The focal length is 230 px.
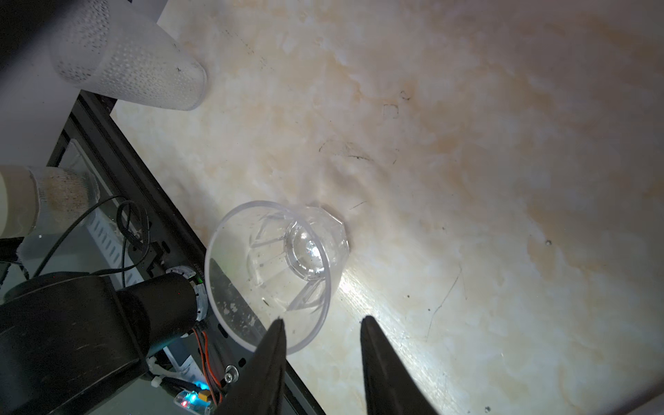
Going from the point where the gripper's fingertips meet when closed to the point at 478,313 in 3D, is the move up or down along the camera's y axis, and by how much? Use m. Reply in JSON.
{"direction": "down", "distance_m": 0.032}

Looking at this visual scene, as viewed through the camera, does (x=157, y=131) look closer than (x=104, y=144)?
Yes

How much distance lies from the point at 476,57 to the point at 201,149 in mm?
270

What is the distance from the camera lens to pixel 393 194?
0.195 metres

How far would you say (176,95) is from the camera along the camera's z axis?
0.752ft

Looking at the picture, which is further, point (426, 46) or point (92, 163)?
point (92, 163)

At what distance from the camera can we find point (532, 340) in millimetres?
165

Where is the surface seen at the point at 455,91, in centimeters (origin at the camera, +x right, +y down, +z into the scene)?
(10.3, -7.6, 17.8)

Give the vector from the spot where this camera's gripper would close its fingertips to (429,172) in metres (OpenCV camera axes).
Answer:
(0.086, -0.069, 0.091)

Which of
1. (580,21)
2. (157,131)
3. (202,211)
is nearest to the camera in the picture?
(580,21)

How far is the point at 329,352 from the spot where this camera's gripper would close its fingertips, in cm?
14.7

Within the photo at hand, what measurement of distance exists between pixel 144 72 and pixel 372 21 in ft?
0.640

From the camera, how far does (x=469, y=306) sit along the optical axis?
0.177 metres

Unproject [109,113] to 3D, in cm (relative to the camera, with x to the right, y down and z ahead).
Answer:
(-29.0, -10.6, 31.5)

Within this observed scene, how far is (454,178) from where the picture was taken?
18.0 cm

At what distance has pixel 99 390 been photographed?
14.3cm

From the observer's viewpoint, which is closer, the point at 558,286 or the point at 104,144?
the point at 558,286

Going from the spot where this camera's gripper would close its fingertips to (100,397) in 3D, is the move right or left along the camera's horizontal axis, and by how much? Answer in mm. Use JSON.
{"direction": "left", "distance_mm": 136}

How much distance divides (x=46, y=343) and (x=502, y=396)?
11.89 inches

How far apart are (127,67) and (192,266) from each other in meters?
0.182

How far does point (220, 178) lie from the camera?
0.253m

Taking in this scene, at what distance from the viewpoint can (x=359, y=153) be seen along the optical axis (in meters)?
0.204

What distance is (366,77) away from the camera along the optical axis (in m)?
0.200

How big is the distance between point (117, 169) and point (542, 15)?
1.486 ft

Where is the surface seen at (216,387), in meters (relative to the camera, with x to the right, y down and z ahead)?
(-0.109, 0.184, 0.240)

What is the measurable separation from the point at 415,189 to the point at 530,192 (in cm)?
7.6

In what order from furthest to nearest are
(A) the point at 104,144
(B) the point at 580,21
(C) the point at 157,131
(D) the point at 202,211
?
(A) the point at 104,144
(C) the point at 157,131
(D) the point at 202,211
(B) the point at 580,21
